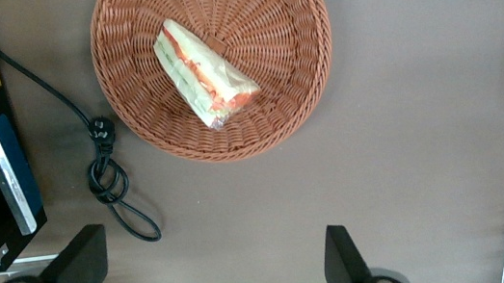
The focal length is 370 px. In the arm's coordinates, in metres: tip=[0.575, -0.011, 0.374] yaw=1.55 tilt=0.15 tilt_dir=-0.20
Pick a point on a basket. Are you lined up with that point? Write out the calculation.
Basket: at (128, 1)
Where the gripper would land: (241, 79)
Error right in the image ≈ -0.142 m
Error up in the image ≈ 0.088 m
Image right, in the arm's axes = (cos(yaw), sin(yaw)) = (cos(1.55), sin(1.55)) = (0.021, 1.000)
Image up, in the arm's axes = (-sin(yaw), cos(yaw)) = (-1.000, 0.021)
Move = error right * image right + error up * image up = -0.142 * (0.021, 1.000) + 0.088 * (-1.000, 0.021) = (-0.091, -0.140) m
New position = tip + move = (0.575, -0.011) + (-0.091, -0.140) = (0.484, -0.151) m
Distance to move = sqrt((-0.091)^2 + (-0.140)^2) = 0.167 m
Lined up (within 0.02 m)? 0.167 >= 0.02, so no
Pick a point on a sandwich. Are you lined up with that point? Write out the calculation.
Sandwich: at (205, 73)
Where the gripper would land: (241, 79)
Error right in the image ≈ -0.040 m
Error up in the image ≈ 0.010 m
Image right, in the arm's axes = (cos(yaw), sin(yaw)) = (cos(1.55), sin(1.55)) = (0.021, 1.000)
Image up, in the arm's axes = (-sin(yaw), cos(yaw)) = (-1.000, 0.021)
Move = error right * image right + error up * image up = -0.040 * (0.021, 1.000) + 0.010 * (-1.000, 0.021) = (-0.011, -0.040) m
New position = tip + move = (0.575, -0.011) + (-0.011, -0.040) = (0.564, -0.051) m
Distance to move = sqrt((-0.011)^2 + (-0.040)^2) = 0.041 m
Lined up (within 0.02 m)? 0.041 >= 0.02, so no
